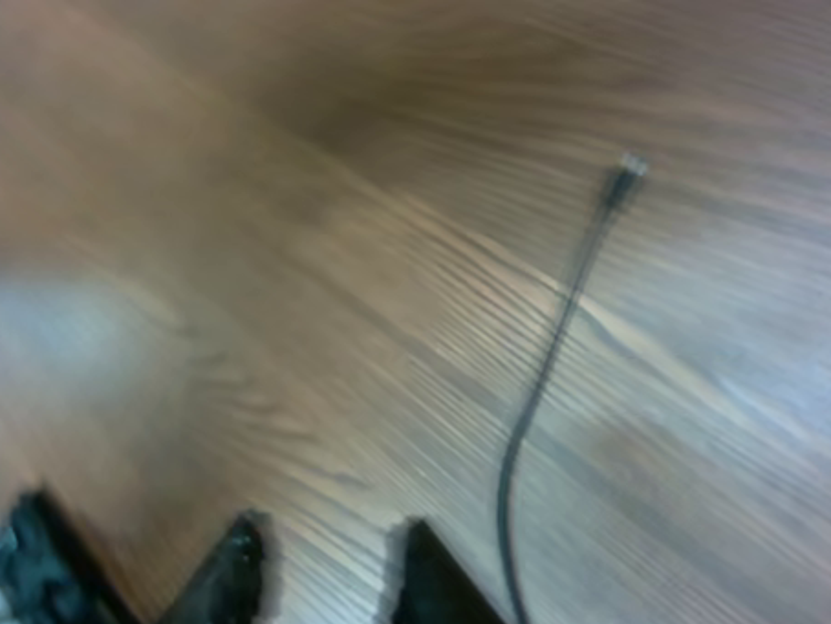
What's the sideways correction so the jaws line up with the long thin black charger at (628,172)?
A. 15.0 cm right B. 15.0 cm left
A
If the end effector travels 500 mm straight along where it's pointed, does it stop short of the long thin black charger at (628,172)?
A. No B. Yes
A
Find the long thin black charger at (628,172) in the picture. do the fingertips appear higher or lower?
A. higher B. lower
B
